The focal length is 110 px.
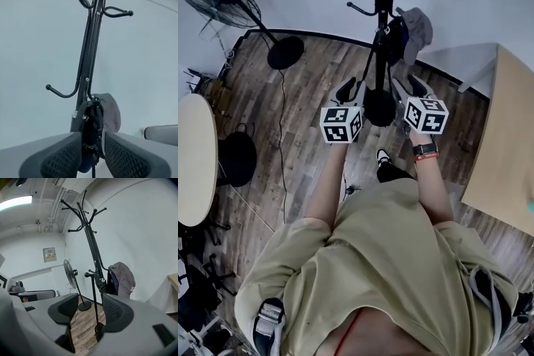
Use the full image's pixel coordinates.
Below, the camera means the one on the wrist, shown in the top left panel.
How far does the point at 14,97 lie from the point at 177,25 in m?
2.047

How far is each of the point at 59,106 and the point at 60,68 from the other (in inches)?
13.74

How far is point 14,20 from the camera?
2.956 feet

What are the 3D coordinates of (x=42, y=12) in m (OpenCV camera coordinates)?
(-0.493, -0.782, 0.907)

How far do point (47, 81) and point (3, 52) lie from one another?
0.603 meters

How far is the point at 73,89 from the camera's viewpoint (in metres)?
0.956

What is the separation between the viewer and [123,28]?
939mm

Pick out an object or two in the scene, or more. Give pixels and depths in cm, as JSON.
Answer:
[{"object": "backpack", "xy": [104, 112], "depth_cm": 42.2}]

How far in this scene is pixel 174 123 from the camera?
39.57 inches

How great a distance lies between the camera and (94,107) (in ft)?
1.357

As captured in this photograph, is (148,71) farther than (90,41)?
Yes

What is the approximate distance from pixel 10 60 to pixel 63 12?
0.721 meters

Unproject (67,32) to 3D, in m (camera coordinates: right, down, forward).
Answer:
(-0.206, -0.535, 0.929)

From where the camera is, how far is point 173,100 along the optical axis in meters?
0.996

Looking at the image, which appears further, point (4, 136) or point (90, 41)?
point (4, 136)

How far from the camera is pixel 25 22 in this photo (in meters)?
0.907

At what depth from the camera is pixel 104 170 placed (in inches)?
37.14
